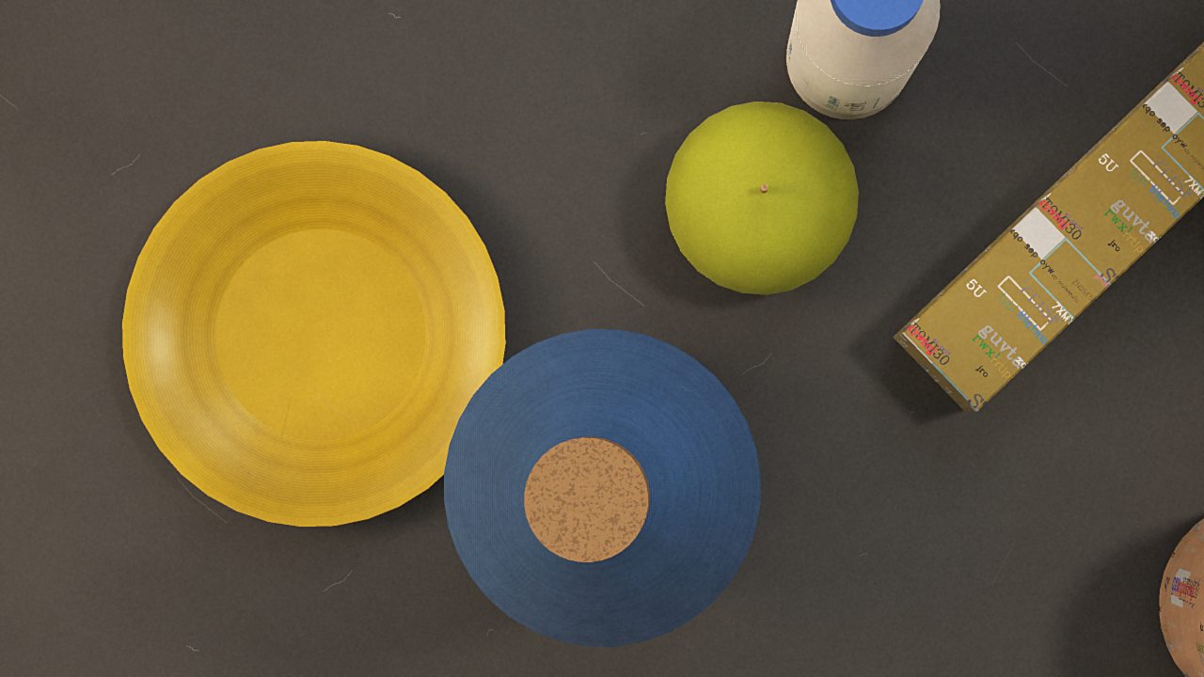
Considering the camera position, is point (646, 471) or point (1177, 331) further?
point (1177, 331)

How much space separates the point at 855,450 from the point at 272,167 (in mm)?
246

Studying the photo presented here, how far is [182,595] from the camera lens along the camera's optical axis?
849mm

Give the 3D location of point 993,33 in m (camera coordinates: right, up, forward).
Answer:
(0.149, 0.116, 0.840)

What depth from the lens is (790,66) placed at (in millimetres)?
823

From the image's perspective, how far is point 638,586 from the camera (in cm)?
57.6

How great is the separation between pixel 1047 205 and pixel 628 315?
163 mm

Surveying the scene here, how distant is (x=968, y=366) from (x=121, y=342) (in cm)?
32.3

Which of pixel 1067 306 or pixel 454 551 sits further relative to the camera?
pixel 454 551

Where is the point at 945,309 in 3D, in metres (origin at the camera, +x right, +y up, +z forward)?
(0.124, 0.010, 0.795)

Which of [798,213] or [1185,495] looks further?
[1185,495]

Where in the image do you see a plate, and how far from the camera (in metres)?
(310, 332), 0.845 metres

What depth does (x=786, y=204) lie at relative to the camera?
77.8 centimetres

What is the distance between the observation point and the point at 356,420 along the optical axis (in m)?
0.84

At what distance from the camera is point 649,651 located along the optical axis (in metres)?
0.84

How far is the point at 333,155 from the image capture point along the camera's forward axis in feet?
2.73

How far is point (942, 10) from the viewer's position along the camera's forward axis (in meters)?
0.84
